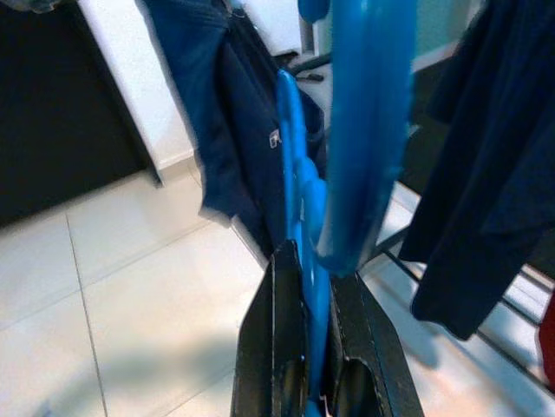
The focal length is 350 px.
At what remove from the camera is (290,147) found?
0.117m

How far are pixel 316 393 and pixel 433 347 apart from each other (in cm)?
89.8

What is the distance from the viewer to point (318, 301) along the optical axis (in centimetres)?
7.3

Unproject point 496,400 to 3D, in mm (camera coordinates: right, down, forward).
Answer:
(480, 418, 771)

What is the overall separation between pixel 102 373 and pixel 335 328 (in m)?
1.005

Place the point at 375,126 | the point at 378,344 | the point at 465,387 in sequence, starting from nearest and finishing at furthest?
1. the point at 375,126
2. the point at 378,344
3. the point at 465,387

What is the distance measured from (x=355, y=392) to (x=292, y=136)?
0.253 ft

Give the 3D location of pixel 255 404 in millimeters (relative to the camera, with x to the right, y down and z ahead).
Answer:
(-3, 34, 61)

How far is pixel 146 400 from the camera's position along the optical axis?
819 millimetres

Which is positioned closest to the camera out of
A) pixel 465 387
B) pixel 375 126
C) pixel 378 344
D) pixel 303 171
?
pixel 375 126

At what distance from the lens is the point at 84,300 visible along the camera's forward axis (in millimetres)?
1079

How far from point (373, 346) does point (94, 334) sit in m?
1.095

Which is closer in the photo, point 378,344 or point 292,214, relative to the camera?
point 378,344

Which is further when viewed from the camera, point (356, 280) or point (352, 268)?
point (356, 280)

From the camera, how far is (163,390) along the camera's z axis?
2.707 ft

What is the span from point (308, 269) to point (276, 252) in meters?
0.012

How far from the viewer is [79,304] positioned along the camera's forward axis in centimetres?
106.0

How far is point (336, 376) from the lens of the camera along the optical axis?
0.221 feet

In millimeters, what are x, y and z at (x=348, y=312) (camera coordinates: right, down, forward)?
(15, 21, 72)

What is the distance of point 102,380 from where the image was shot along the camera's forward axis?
2.882 ft

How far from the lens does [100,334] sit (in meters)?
0.975

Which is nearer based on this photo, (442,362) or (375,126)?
(375,126)

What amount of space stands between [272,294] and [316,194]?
2.4 cm
